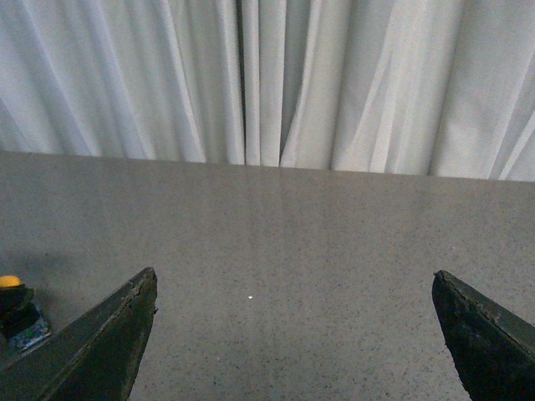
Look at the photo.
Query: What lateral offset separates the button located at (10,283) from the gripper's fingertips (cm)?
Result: Maybe 26.4 cm left.
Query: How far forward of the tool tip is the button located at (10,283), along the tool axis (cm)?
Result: 16.7 cm in the pointing direction.
